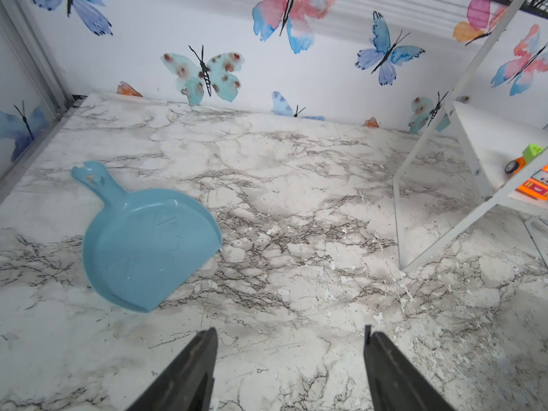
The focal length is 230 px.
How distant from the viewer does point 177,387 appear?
0.070 m

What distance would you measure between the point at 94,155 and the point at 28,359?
0.268 m

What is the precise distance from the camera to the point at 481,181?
0.724ft

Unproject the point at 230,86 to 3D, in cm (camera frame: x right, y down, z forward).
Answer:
(-8.8, -23.2, 49.2)

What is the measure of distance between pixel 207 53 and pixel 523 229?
685 mm

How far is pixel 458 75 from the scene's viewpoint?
19.23 inches

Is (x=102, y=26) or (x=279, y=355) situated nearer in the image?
(x=279, y=355)

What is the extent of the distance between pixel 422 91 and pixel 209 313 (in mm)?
601

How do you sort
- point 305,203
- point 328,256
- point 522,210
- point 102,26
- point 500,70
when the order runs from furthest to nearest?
1. point 500,70
2. point 102,26
3. point 305,203
4. point 328,256
5. point 522,210

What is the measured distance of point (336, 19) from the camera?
16.22 inches

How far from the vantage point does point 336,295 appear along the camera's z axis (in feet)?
0.965

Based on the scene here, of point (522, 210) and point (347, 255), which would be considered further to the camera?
point (347, 255)

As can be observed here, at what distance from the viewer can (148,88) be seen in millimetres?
490

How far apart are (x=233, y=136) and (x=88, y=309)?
1.092 feet

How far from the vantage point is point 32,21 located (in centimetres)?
40.6

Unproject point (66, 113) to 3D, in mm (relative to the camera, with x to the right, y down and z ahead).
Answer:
(-384, -161, 459)

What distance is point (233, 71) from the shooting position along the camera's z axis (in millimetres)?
472
